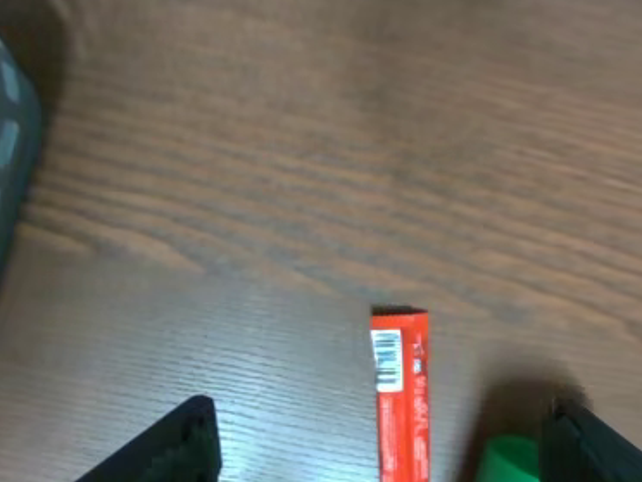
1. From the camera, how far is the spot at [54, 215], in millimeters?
314
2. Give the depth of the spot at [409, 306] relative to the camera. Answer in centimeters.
31.1
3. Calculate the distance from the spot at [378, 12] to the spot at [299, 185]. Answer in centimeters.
10.6
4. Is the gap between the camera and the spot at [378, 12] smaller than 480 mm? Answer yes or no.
yes
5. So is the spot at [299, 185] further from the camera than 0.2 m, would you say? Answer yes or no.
yes
